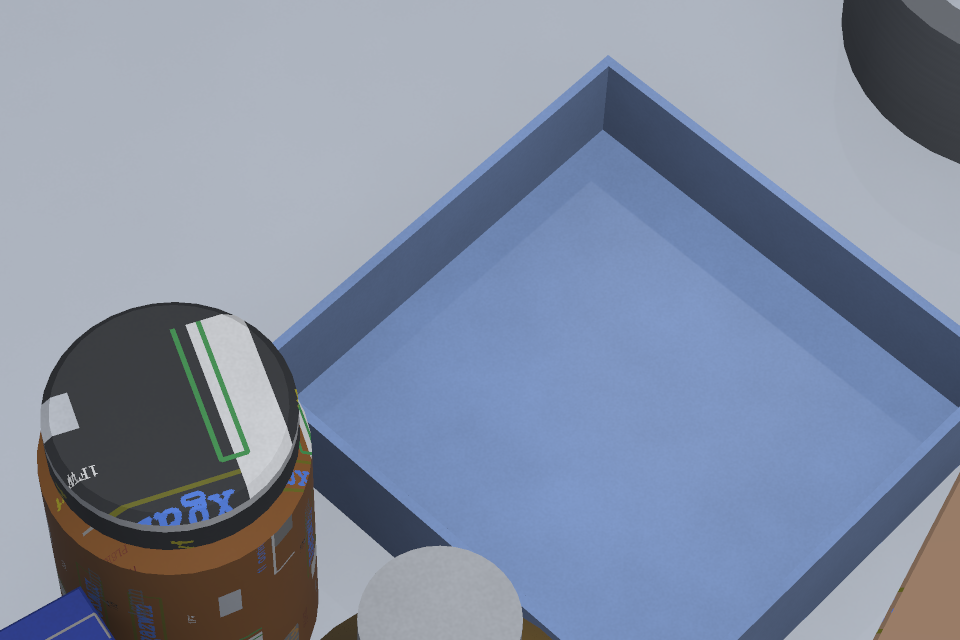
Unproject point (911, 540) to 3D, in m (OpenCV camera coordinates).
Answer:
(0.106, 0.054, 0.794)

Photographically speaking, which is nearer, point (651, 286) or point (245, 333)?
point (245, 333)

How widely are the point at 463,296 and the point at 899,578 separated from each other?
13.2 centimetres

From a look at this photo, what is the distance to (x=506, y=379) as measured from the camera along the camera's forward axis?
81.2 centimetres

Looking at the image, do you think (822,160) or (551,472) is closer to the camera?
(551,472)

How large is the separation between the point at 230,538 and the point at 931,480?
190 millimetres

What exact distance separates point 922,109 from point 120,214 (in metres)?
0.211

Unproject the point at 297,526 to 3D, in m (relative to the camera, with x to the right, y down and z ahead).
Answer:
(-0.040, 0.046, 0.714)

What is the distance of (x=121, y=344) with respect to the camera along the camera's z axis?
703mm

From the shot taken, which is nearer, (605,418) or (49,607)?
(49,607)

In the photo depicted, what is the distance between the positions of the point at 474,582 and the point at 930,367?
249mm

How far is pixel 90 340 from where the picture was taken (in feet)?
2.309

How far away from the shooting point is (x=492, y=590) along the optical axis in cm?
58.8

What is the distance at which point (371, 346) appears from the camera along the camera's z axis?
816mm

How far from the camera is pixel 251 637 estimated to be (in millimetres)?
734

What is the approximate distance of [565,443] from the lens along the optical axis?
0.802 metres

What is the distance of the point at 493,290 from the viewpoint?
82.5 centimetres
